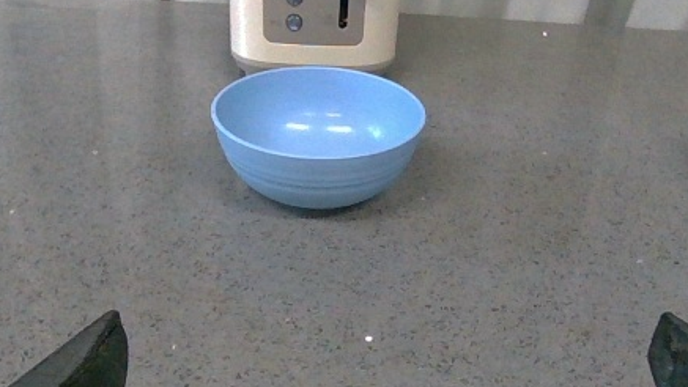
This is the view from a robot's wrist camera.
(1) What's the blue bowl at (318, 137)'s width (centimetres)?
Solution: 11.6
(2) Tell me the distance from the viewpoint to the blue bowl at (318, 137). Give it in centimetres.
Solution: 45.6
